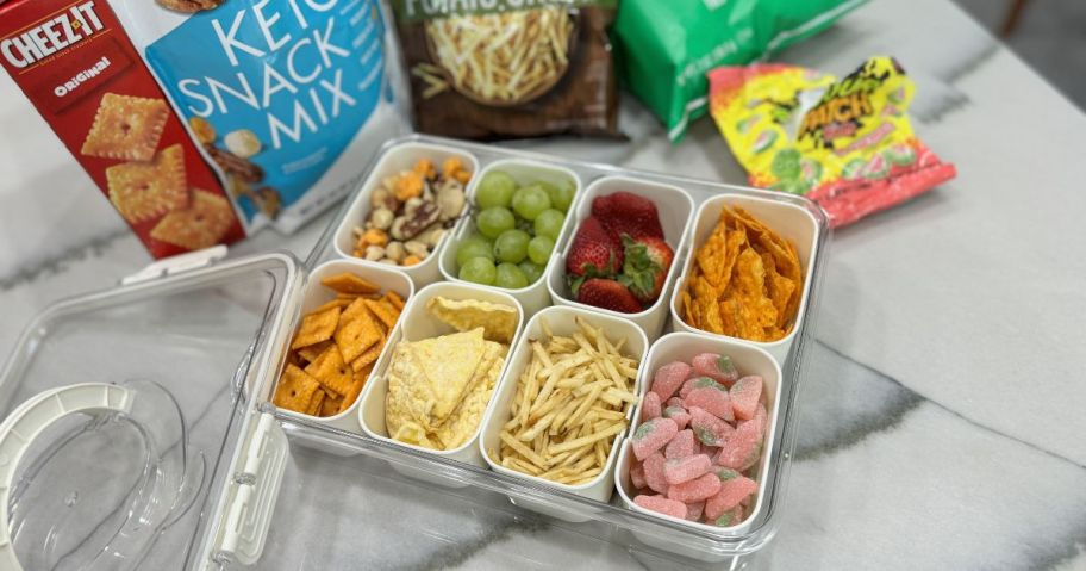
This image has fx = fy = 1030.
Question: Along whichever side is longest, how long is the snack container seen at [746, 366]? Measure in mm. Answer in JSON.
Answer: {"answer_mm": 106}

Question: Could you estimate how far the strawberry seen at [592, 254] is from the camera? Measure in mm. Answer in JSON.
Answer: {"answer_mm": 541}

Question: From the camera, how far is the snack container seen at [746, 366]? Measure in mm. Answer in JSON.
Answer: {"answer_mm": 501}

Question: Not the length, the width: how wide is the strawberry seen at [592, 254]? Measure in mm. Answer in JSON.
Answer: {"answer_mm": 28}

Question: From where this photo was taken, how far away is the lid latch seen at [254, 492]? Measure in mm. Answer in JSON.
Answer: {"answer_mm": 469}

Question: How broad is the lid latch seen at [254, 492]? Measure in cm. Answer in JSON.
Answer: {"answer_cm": 2.2}

